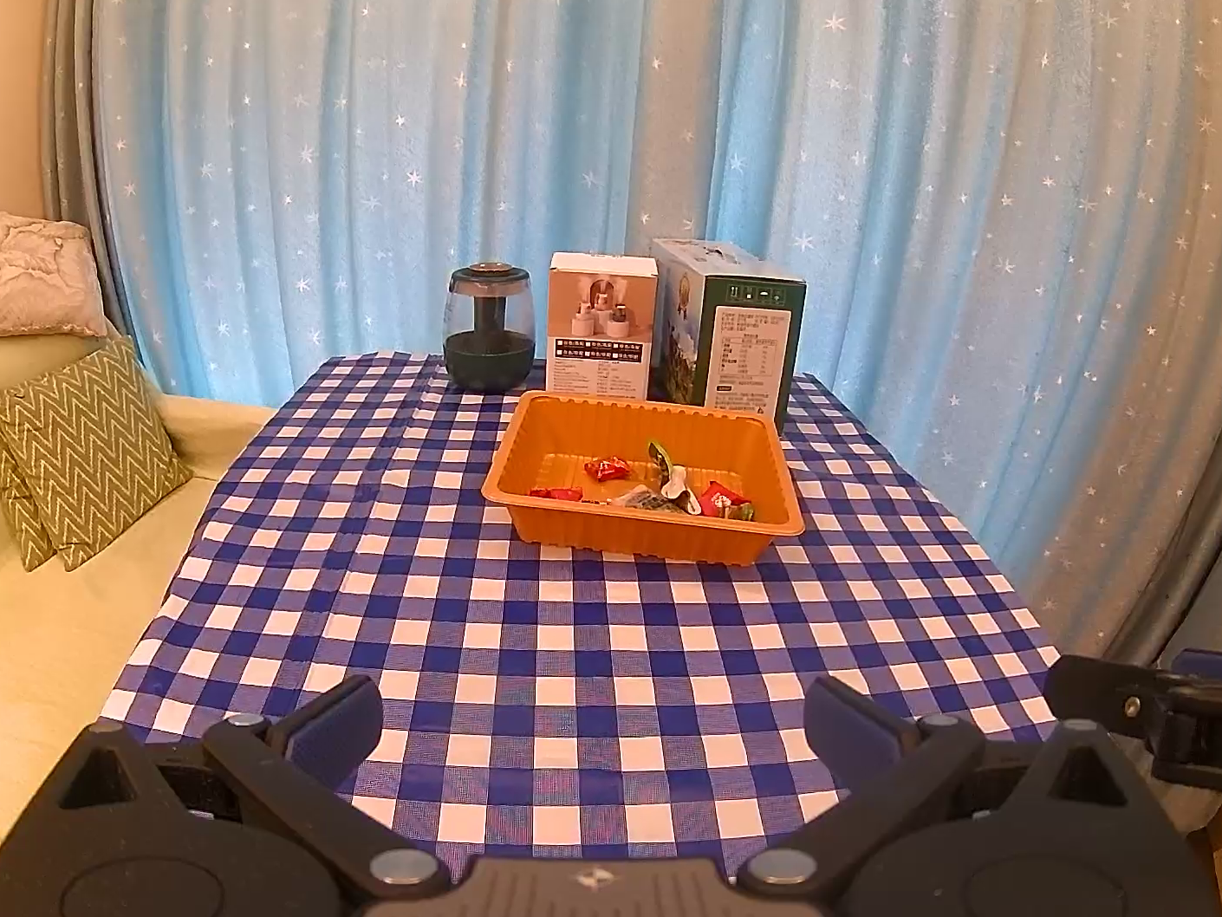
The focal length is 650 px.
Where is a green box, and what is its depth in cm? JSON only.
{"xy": [729, 309], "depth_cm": 69.4}
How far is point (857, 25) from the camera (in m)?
0.683
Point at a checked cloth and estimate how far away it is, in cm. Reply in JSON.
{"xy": [575, 701], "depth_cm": 43.8}
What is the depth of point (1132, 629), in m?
1.050
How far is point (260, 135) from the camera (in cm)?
97.8
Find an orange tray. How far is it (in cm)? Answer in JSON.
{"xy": [555, 435], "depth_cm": 70.2}
